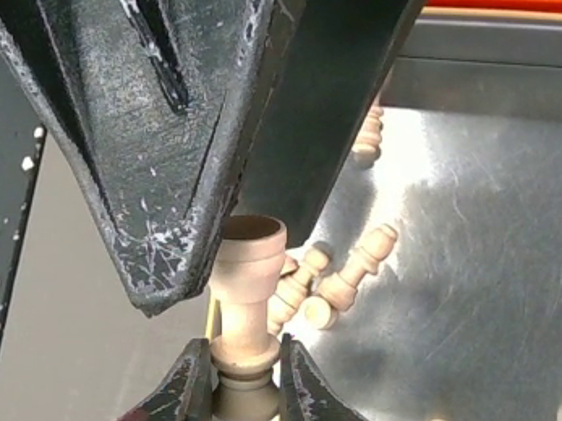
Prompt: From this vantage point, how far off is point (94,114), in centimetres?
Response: About 10.6 cm

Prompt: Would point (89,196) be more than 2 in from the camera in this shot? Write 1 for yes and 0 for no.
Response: 1

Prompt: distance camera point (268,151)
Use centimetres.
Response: About 15.0 cm

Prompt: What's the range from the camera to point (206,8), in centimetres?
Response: About 9.5 cm

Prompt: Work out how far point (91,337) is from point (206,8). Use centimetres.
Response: About 25.3 cm

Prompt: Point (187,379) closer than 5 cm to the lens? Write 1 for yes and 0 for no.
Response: 0

